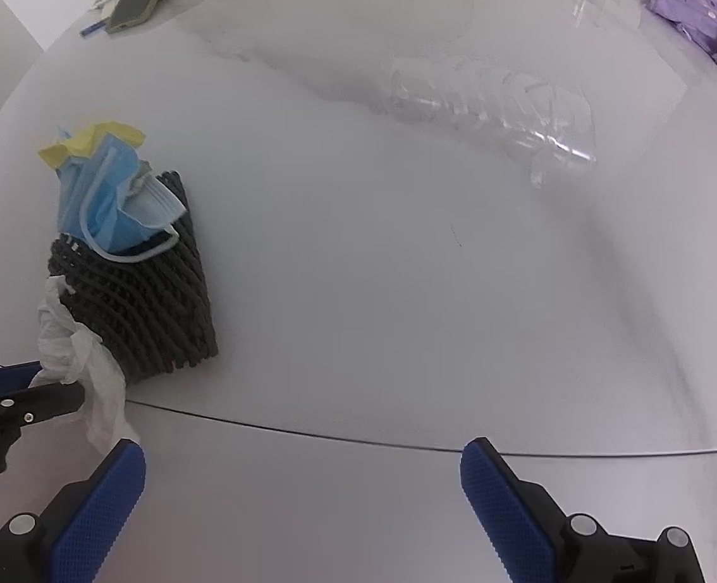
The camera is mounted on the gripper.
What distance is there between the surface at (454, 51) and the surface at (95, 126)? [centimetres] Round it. 28
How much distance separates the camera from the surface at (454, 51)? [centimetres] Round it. 28
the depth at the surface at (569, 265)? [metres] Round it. 0.21
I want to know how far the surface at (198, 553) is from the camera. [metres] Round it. 0.16
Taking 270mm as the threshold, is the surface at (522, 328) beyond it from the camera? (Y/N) N
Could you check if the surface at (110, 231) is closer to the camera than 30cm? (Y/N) Y
